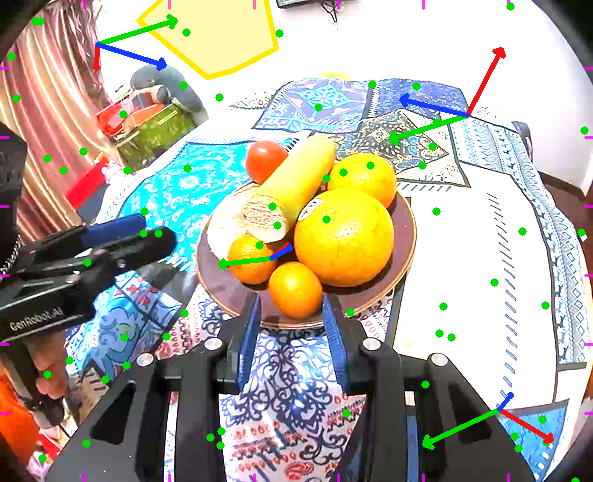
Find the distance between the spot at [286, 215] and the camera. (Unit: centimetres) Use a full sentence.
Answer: The distance from the camera to the spot at [286, 215] is 14.3 cm.
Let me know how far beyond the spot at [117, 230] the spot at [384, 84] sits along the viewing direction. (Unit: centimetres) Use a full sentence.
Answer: Along the viewing axis, the spot at [384, 84] lies beyond the spot at [117, 230] by 24.9 cm.
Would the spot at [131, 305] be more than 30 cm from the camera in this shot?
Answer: no
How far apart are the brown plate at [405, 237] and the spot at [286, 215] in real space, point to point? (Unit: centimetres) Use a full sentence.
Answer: In the real scene, the brown plate at [405, 237] and the spot at [286, 215] are separated by 9.3 cm, point to point.
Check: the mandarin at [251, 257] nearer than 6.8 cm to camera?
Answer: no
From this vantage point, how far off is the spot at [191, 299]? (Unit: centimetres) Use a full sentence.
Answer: The spot at [191, 299] appears at a camera distance of 19.1 cm.
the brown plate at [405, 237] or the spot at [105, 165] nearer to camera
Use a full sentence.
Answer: In the comparison between the brown plate at [405, 237] and the spot at [105, 165], the closer to the camera is the brown plate at [405, 237].
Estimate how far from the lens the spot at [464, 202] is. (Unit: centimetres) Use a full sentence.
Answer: In this image, the depth of the spot at [464, 202] is roughly 18.2 cm.
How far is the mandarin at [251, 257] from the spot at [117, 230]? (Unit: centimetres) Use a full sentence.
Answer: The segment joining the mandarin at [251, 257] and the spot at [117, 230] has a length of 11.4 cm.
